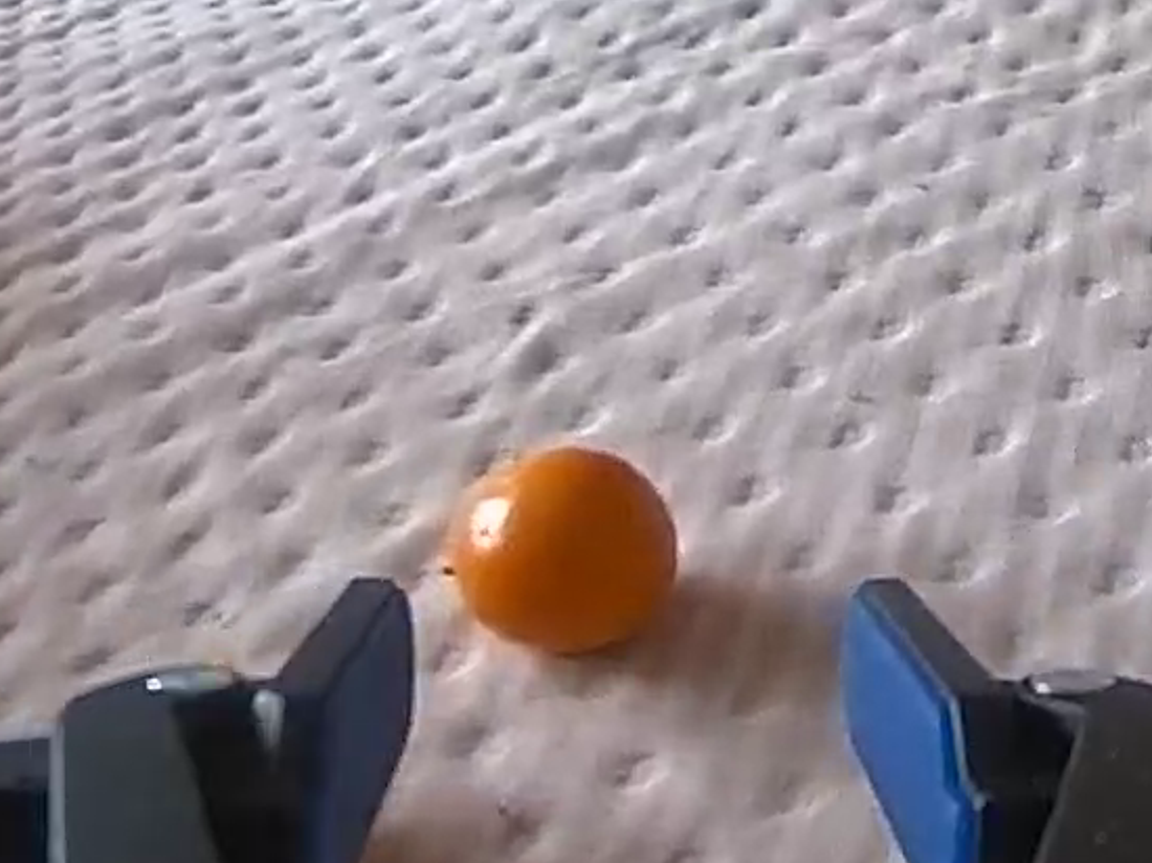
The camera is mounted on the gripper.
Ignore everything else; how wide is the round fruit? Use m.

0.035

